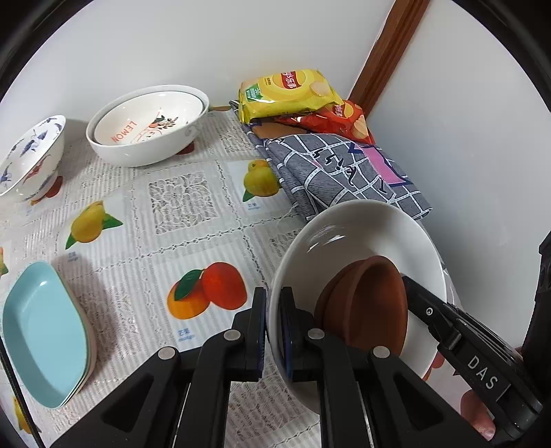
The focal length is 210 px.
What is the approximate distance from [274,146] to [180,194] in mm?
141

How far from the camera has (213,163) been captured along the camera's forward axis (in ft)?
0.924

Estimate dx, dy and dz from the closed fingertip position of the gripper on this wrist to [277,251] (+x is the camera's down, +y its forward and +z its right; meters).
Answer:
(-0.021, 0.117, 0.007)

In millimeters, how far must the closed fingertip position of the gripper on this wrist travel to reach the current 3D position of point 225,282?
98

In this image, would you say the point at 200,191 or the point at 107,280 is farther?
the point at 200,191

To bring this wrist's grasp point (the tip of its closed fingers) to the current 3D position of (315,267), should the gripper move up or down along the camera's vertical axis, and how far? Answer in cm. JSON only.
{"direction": "up", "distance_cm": 1.8}

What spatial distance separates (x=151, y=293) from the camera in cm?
18.6

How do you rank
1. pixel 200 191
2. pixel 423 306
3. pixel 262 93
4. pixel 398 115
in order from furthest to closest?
pixel 398 115 > pixel 262 93 > pixel 200 191 > pixel 423 306

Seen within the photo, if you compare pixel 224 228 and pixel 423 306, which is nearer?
pixel 423 306

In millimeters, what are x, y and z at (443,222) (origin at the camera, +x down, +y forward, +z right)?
(-44, 405, 431)

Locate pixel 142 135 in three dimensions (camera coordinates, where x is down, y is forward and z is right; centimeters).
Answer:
(-17.2, 27.0, -21.4)

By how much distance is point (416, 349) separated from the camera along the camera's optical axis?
0.347ft

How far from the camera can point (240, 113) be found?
1.046ft

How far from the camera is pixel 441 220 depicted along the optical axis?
409 mm

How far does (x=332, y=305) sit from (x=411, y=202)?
32.4cm

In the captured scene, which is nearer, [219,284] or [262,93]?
[219,284]

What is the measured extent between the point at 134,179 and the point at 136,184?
0.013m

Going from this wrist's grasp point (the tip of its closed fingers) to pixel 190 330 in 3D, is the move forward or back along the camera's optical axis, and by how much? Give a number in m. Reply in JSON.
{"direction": "forward", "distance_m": 0.051}

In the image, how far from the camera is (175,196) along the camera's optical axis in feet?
0.803

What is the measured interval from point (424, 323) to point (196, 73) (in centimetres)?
48.6

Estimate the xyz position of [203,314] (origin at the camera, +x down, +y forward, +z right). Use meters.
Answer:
(0.074, 0.193, -0.068)

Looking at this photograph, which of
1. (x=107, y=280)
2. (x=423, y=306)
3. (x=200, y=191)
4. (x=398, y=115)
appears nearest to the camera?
(x=423, y=306)

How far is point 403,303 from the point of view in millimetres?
109

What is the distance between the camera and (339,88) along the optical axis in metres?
0.456

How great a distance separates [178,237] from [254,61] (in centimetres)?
37.9

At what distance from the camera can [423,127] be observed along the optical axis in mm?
371

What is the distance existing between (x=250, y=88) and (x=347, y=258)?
347 mm
